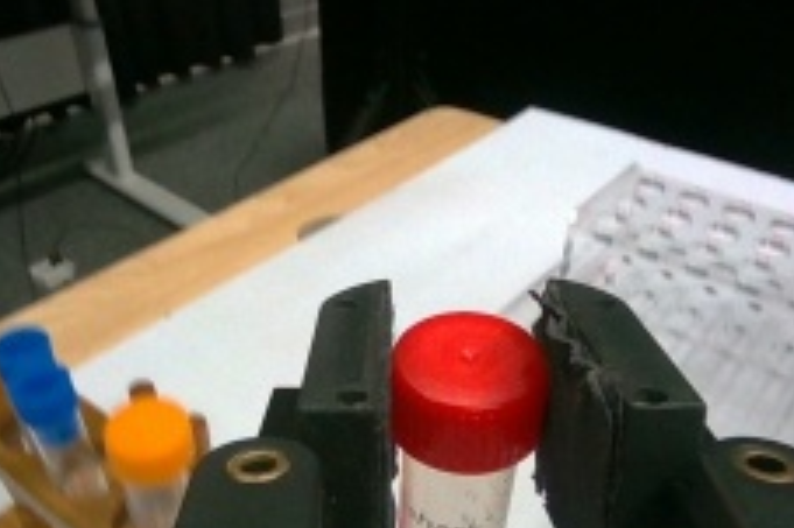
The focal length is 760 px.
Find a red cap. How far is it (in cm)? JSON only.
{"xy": [470, 375], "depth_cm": 8.7}
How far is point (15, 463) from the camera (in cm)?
23.1
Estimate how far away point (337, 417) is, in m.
0.07
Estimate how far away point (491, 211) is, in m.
0.53
